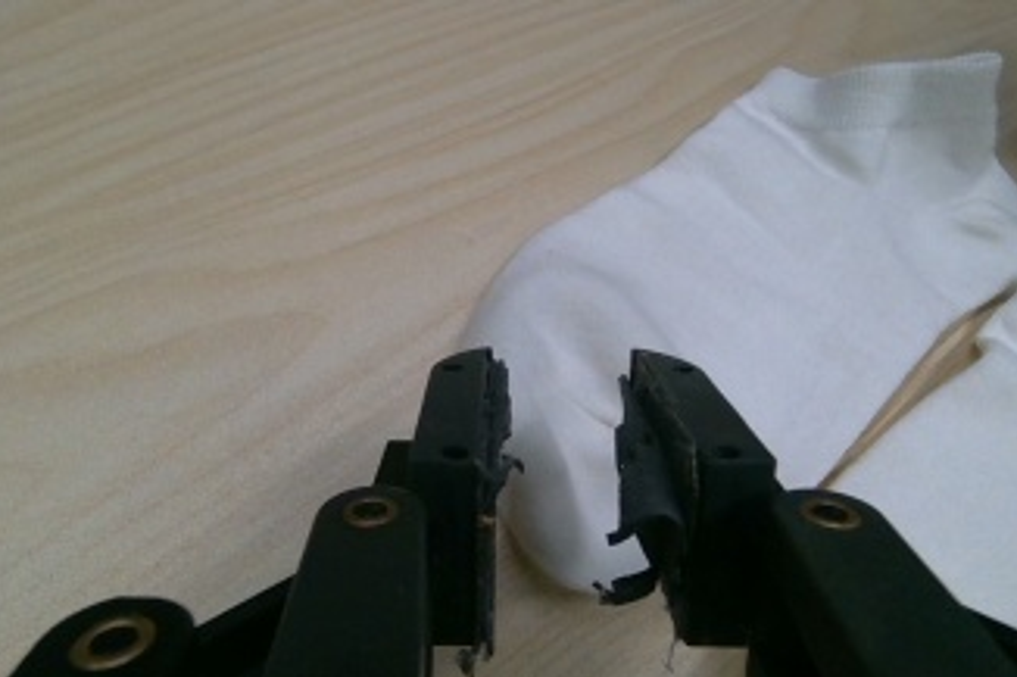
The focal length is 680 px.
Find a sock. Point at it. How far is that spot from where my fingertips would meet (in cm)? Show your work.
Where the fingertips would meet: pixel (563, 419), depth ~ 11.4 cm
Sock: pixel (787, 257), depth ~ 16.8 cm
Forward = object depth - fingertip depth = 16.8 - 11.4 = 5.4 cm
Right of the fingertips ~ 6.1 cm
Down from the fingertips ~ -3.7 cm
Total distance = sqrt(forward**2 + right**2 + down**2) = sqrt(5.4**2 + 6.1**2 + (-3.7)**2) = 8.9 cm
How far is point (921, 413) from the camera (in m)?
0.15
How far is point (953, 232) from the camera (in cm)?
18.1
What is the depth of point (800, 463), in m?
0.14
